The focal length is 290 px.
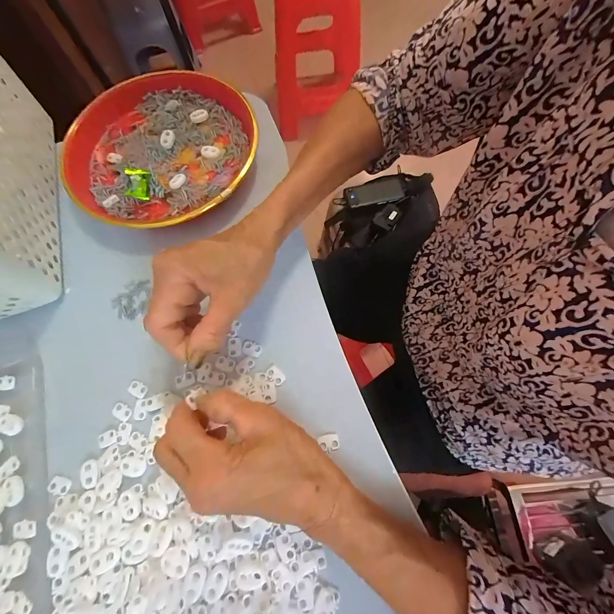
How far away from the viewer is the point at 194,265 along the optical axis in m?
0.198

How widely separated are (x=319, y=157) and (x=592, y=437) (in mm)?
307

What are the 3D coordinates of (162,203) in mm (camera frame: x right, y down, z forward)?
(-165, -118, 331)

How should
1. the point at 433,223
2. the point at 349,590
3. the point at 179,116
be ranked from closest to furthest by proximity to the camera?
the point at 349,590 < the point at 179,116 < the point at 433,223

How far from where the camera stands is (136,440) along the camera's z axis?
25.7 centimetres

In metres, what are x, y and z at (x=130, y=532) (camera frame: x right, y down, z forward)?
(-0.137, 0.175, 0.225)

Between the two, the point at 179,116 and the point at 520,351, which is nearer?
the point at 520,351

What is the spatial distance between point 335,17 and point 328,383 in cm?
134.6

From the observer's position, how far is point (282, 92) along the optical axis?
1.197 m

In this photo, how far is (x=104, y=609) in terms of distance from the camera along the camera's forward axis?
215 mm

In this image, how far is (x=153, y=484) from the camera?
24.2 centimetres

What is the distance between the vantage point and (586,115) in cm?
16.8

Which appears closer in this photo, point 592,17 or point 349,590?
point 592,17

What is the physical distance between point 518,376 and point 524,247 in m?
0.103

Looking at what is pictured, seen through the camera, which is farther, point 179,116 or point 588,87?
point 179,116

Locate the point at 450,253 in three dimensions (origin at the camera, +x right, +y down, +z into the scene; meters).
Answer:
(0.150, -0.056, 0.303)

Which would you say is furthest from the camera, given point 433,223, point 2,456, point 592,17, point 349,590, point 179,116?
point 433,223

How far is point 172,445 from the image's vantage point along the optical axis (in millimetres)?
186

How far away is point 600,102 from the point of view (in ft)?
0.532

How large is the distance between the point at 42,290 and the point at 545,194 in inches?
17.13

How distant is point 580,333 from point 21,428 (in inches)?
17.27

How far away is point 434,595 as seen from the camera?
17.3 cm

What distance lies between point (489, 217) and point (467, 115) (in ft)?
0.346
